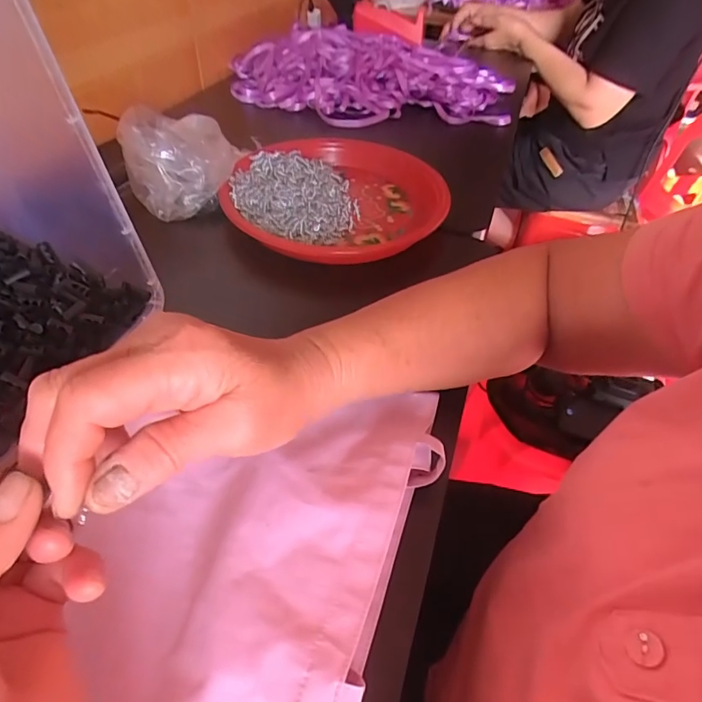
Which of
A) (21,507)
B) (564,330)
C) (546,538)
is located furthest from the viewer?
(564,330)

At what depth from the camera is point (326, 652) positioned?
0.687 feet

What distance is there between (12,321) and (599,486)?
0.389 metres

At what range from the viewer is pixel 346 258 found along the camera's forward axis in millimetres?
444

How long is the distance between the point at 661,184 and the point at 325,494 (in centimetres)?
220.6

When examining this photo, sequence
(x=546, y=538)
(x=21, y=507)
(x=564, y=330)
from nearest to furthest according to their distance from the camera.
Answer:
1. (x=21, y=507)
2. (x=546, y=538)
3. (x=564, y=330)

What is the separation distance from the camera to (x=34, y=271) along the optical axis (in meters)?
0.361

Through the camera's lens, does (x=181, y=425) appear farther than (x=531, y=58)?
No

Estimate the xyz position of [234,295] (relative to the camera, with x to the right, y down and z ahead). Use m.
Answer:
(-0.109, -0.052, 0.446)

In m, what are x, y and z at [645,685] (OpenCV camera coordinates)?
(0.108, 0.123, 0.176)

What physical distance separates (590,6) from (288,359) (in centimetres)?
126.1

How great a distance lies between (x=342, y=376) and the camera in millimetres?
252

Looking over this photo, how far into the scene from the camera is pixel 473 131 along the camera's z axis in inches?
29.47

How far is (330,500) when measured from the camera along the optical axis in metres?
0.260

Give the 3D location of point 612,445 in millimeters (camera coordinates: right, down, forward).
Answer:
(143, 52, 260)

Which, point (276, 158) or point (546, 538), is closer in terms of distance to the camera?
point (546, 538)

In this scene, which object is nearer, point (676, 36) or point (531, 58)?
point (676, 36)

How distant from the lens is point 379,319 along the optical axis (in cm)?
28.6

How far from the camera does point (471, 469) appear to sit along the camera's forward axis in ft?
2.178

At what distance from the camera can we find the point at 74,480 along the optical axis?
178 millimetres

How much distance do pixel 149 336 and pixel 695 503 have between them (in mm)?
233

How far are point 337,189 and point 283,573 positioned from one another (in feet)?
1.381

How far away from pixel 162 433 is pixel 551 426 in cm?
58.5
